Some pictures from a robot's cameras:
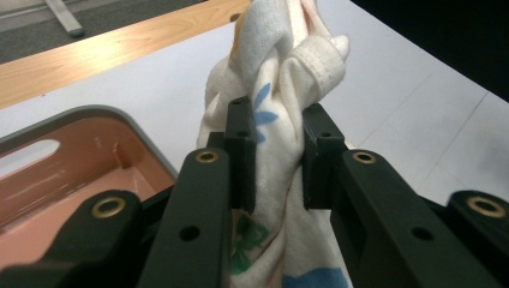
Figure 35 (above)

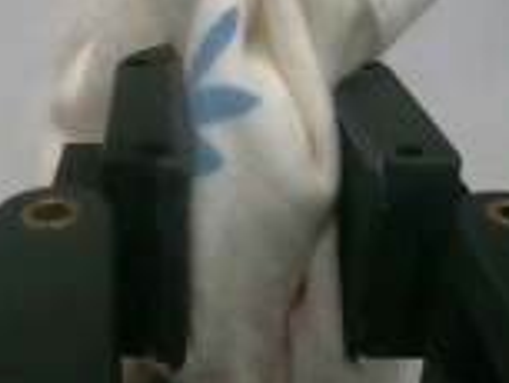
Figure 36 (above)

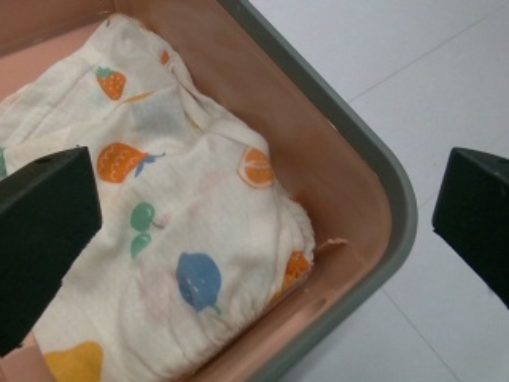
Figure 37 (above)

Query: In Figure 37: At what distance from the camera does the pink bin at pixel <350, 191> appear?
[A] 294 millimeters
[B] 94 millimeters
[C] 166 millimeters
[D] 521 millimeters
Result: C
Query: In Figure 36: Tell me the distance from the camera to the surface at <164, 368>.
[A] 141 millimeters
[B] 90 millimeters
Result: B
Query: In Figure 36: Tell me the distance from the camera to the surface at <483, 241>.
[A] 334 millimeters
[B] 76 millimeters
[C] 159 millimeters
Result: B
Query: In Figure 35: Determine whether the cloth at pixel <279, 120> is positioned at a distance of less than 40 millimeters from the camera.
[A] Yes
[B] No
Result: B
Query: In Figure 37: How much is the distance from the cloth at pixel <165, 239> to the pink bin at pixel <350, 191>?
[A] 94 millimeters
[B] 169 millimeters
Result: A
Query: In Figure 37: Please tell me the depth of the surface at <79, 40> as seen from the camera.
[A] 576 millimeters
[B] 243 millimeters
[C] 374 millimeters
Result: B
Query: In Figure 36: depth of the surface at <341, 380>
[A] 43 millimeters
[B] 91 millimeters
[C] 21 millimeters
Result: B
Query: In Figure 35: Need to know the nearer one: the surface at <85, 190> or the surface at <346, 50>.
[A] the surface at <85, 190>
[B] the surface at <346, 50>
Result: B
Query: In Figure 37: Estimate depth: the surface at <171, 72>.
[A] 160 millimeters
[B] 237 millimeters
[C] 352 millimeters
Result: B
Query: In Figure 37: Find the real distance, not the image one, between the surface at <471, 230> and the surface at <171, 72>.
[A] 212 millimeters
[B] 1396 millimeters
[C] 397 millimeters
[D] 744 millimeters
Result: A
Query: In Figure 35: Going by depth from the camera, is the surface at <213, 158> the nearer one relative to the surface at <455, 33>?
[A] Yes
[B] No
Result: A
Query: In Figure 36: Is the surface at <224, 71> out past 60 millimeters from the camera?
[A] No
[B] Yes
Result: B
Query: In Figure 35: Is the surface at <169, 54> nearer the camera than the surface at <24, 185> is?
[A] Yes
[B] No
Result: B
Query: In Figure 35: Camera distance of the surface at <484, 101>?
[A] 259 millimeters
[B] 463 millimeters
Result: B
